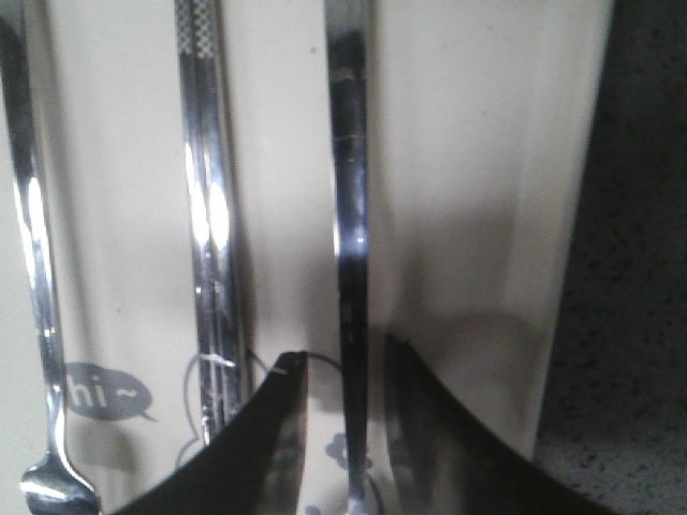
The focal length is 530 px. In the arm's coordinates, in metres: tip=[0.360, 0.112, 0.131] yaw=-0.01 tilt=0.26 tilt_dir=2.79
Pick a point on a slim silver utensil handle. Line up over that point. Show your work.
Slim silver utensil handle: at (199, 32)
Spot straight below the gripper: (364, 366)
Gap right in the image ≈ -0.034 m
Gap up in the image ≈ 0.077 m
Image right, in the arm's axes = (cos(yaw), sin(yaw)) = (cos(-0.01), sin(-0.01)) = (1.000, -0.010)
Image up, in the arm's axes = (-sin(yaw), cos(yaw)) = (0.010, 1.000)
Move = gap right * image right + gap up * image up = -0.034 * (1.000, -0.010) + 0.077 * (0.010, 1.000) = (-0.033, 0.077) m
Goal = tip + move = (0.360, 0.112) + (-0.033, 0.077) = (0.327, 0.189) m
Distance to move = sqrt((-0.033)^2 + 0.077^2) = 0.084 m
Lined up to begin with (within 0.02 m)? 0.084 >= 0.02, so no
